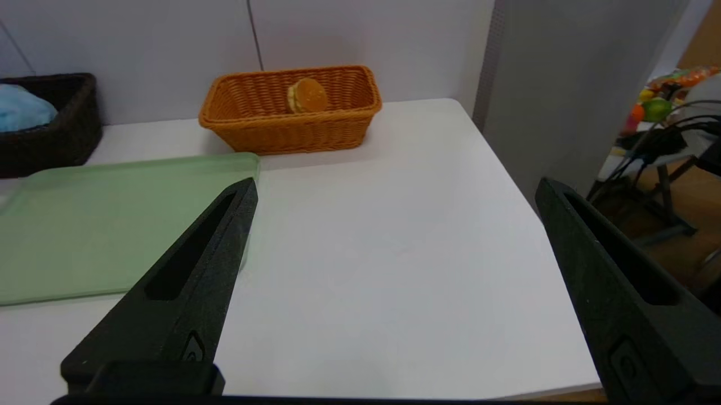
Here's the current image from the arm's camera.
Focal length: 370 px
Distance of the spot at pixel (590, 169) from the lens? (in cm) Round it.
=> 93 cm.
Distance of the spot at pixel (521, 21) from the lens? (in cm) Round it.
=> 83 cm.
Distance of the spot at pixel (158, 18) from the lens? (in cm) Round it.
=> 62 cm.
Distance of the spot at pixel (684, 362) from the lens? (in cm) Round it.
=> 6 cm.
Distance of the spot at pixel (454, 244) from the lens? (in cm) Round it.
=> 48 cm.
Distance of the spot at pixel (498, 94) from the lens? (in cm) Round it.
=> 94 cm.
